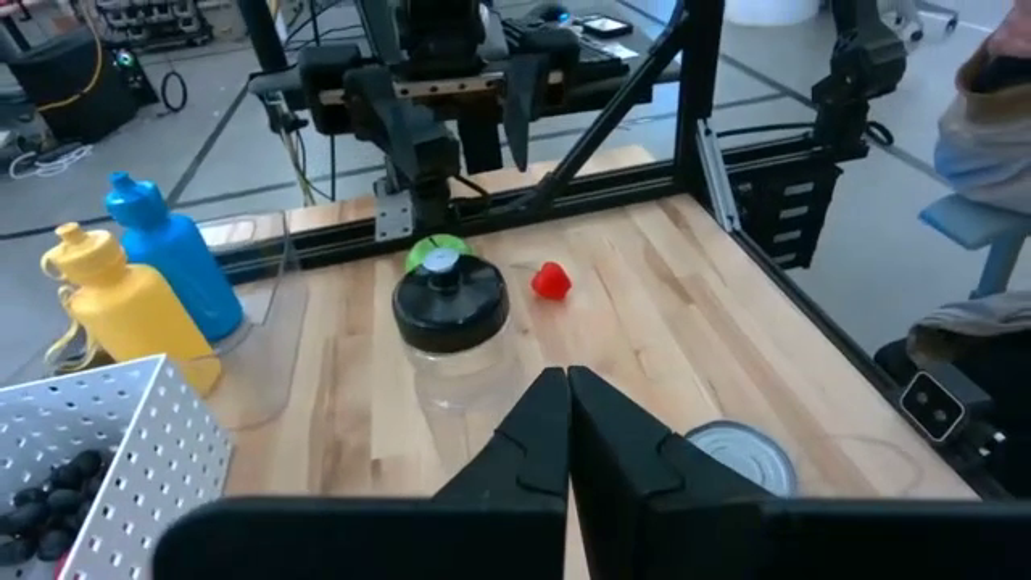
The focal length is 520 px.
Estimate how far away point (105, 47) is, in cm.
387.0
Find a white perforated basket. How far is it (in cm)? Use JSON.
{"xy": [52, 421], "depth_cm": 42.4}
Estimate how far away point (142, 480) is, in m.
0.35
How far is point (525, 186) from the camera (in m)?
0.76
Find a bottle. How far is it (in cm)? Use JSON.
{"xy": [163, 240], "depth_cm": 50.9}
